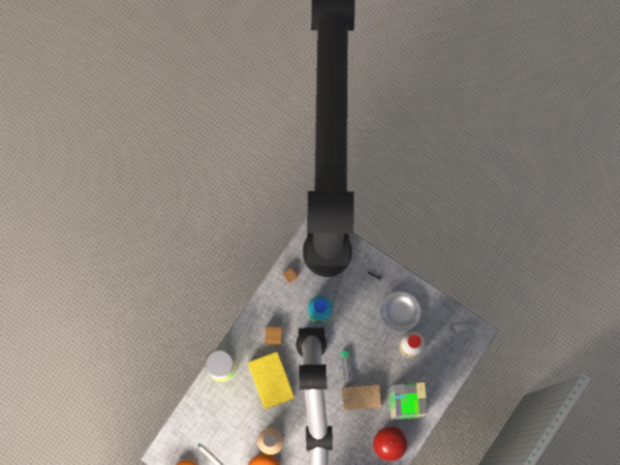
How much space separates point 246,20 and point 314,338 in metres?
1.52

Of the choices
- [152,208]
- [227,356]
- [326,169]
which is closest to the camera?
[326,169]

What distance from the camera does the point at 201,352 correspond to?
4.69 m

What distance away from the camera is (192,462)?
369.6 centimetres

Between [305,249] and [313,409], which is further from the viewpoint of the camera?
[305,249]

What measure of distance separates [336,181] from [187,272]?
144.4cm

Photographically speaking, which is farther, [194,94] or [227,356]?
[194,94]

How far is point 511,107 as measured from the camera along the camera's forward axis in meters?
4.80

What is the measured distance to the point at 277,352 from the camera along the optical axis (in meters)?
3.74

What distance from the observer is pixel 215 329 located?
15.430 ft

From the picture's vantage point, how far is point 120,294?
4717mm

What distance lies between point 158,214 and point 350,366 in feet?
3.88

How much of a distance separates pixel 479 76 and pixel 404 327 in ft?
4.17

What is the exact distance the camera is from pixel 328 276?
12.447 feet

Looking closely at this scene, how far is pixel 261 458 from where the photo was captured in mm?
3683

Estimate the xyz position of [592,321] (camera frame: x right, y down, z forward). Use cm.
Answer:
(81.0, 25.4, 471.1)

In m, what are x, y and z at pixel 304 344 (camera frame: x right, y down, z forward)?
(-0.012, 0.245, 3.588)
